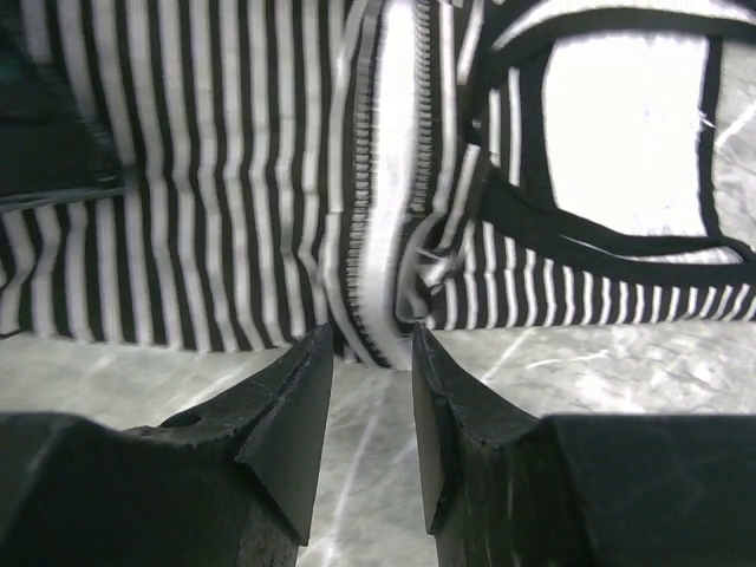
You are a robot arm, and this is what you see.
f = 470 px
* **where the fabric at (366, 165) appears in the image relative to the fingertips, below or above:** above
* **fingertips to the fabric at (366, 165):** 7.2 centimeters
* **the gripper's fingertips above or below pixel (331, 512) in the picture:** above
